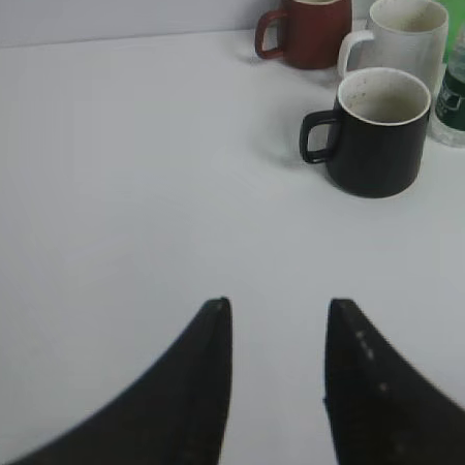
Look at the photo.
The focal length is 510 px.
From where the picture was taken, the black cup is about 423 millimeters away.
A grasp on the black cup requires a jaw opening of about 107 millimeters.
